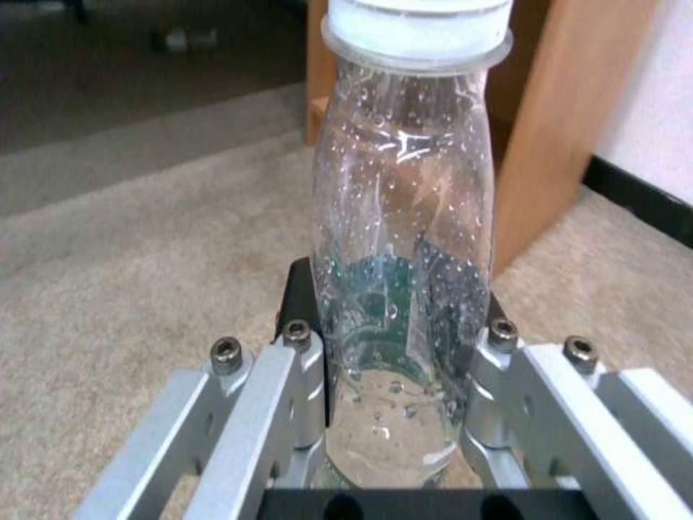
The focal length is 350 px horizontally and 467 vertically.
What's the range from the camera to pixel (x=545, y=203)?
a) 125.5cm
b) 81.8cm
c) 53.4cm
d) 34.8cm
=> c
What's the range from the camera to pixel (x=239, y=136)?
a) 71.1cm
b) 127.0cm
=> a
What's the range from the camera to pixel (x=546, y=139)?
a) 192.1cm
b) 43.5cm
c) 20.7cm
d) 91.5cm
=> b
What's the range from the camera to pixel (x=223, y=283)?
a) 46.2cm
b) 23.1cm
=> a
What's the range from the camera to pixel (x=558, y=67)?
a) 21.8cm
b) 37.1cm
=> b
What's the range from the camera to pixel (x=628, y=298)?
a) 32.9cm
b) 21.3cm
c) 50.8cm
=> c
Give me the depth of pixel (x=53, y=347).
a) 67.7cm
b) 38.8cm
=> b
